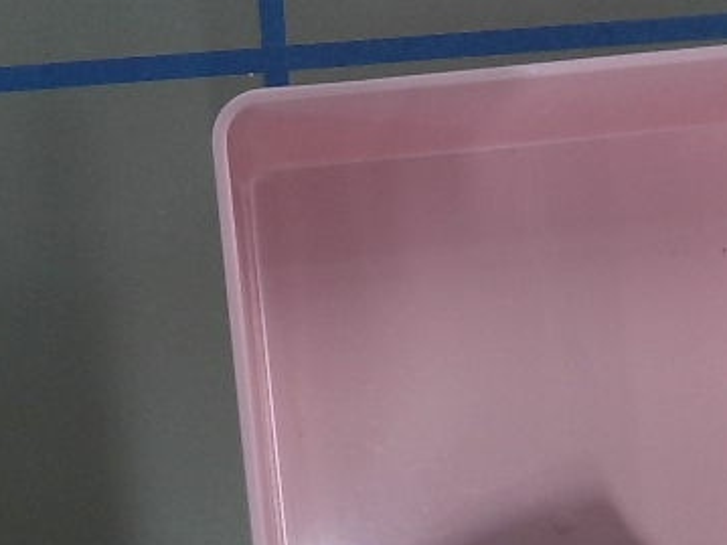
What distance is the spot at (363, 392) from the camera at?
0.375 metres
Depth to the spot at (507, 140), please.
0.381 metres
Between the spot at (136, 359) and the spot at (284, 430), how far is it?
0.065 metres
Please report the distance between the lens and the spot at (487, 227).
0.383 metres
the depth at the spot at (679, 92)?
0.335 metres
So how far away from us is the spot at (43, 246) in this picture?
0.364 metres
